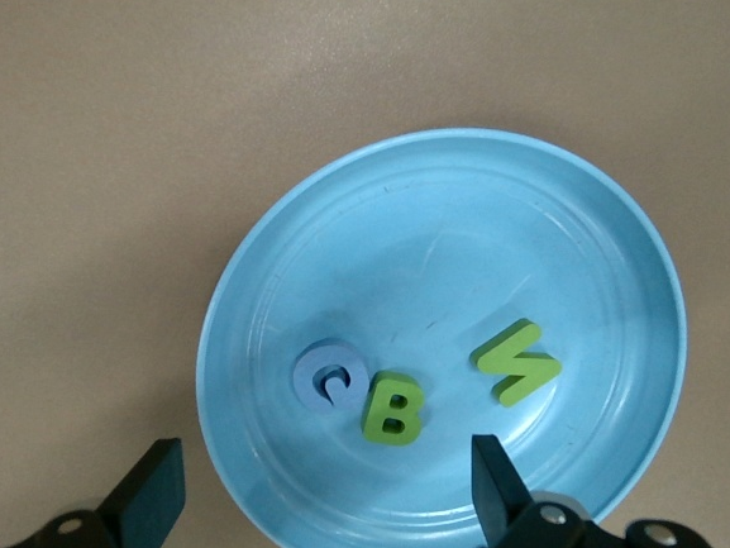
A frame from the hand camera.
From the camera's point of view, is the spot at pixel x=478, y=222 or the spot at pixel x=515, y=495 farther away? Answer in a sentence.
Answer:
The more distant is the spot at pixel x=478, y=222.
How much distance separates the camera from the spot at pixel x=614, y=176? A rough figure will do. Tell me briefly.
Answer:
Roughly 21 centimetres from the viewpoint.
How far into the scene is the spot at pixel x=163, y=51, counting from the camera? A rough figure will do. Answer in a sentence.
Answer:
It's roughly 18 centimetres from the lens.
